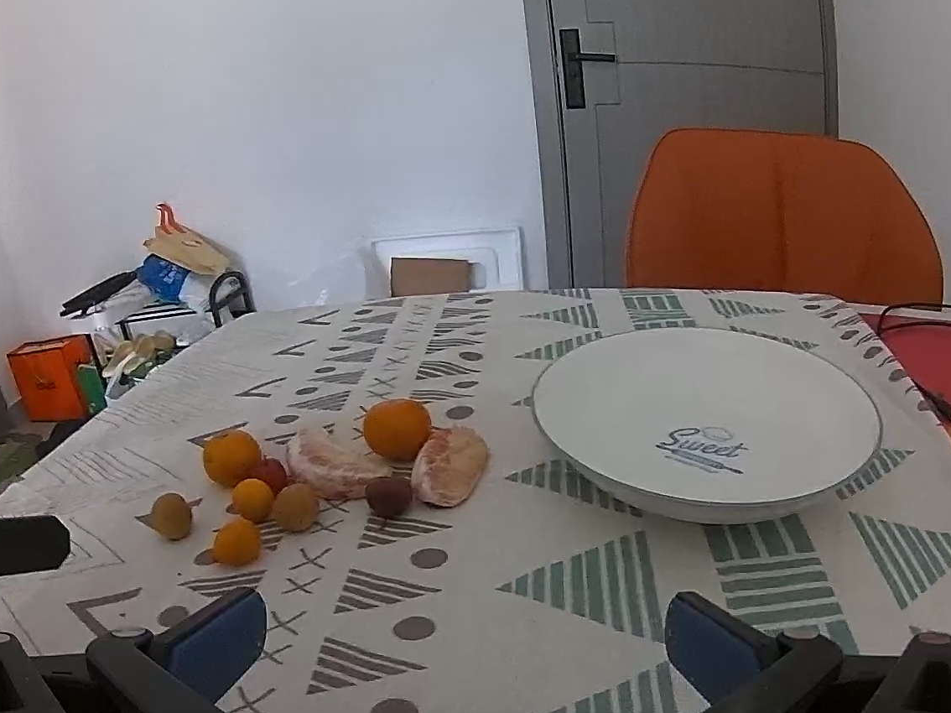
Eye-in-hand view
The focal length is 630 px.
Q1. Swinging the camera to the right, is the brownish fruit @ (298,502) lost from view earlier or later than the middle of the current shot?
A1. earlier

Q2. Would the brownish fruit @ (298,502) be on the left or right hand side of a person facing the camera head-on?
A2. right

